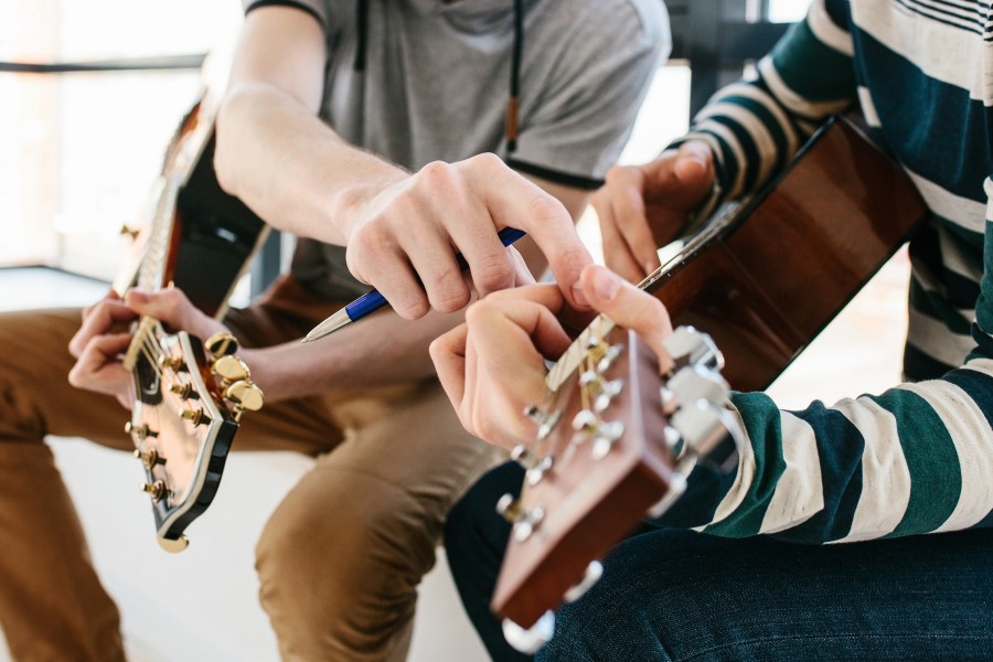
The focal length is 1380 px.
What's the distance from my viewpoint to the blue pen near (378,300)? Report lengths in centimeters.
The blue pen near (378,300) sits about 84.2 cm away.
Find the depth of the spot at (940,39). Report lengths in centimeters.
I'd estimate 102.8 cm.
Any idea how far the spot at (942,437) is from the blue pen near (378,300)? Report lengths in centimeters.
Roughly 34.8 cm.
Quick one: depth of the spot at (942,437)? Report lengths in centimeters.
I'd estimate 82.7 cm.
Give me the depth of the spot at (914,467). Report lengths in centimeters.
Close to 81.8 cm.
